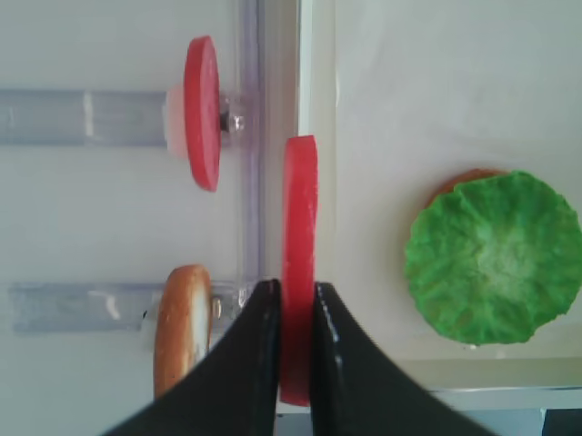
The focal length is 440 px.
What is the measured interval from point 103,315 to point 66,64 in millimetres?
164

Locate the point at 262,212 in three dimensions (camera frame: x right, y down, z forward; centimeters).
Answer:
(-2.0, 0.9, 29.5)

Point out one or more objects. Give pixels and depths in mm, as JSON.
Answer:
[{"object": "red tomato slice", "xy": [299, 219], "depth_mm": 104}]

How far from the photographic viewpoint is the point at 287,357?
0.102m

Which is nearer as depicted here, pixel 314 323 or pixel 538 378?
pixel 314 323

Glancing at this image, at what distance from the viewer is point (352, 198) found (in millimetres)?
297

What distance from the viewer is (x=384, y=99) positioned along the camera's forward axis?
0.930 ft

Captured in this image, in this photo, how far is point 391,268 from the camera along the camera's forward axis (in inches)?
12.21

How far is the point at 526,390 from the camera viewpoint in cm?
31.3

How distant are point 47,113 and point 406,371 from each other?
29.3 centimetres

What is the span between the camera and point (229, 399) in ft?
0.219

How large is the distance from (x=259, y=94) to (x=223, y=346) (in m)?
0.215

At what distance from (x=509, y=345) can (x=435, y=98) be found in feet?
0.625

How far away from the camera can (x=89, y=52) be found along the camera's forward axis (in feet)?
0.880

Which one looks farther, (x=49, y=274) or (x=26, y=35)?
(x=49, y=274)

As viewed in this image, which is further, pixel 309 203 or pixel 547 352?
pixel 547 352

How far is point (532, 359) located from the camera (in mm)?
334

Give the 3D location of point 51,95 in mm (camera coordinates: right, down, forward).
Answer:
(-146, -62, 272)
